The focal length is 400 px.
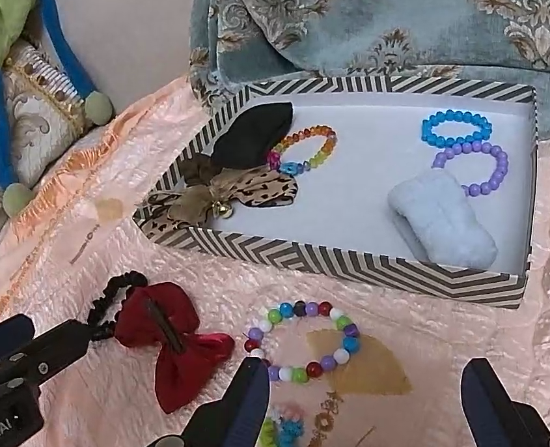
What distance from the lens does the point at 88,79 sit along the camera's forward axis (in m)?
0.796

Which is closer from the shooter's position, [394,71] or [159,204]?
[159,204]

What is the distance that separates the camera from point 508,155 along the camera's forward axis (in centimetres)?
29.9

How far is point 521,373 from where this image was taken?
178 millimetres

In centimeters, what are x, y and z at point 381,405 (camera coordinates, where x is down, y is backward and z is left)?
(10.0, -19.8, -5.6)

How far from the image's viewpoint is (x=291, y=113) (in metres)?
0.428

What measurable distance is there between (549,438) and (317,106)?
1.399ft

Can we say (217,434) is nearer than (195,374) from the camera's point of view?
Yes

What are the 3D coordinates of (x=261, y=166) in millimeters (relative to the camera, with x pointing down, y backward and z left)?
(-53, -372, 14)

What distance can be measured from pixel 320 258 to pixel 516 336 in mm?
133

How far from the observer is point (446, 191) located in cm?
24.1

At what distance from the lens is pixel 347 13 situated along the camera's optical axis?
1.425 feet

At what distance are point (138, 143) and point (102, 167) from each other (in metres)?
0.067

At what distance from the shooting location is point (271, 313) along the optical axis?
268 mm

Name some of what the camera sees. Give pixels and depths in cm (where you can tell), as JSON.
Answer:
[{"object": "striped box", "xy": [356, 262], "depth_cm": 24.5}, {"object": "multicolour bead bracelet", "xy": [307, 341]}, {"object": "pale blue scrunchie", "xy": [444, 220], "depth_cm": 22.9}, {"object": "red bow clip", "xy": [174, 341], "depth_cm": 25.3}, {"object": "gold fan-shaped motif", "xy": [369, 370], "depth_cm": 21.7}]

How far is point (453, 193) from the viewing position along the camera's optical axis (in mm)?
239

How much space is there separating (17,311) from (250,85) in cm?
38.7

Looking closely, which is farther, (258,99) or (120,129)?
(120,129)
